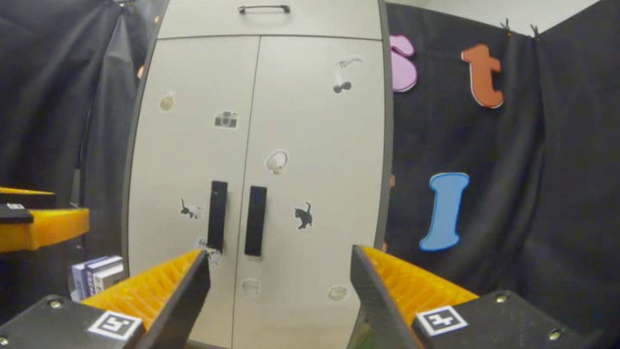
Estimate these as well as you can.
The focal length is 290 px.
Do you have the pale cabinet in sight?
Yes.

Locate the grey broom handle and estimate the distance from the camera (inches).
I don't see a grey broom handle.

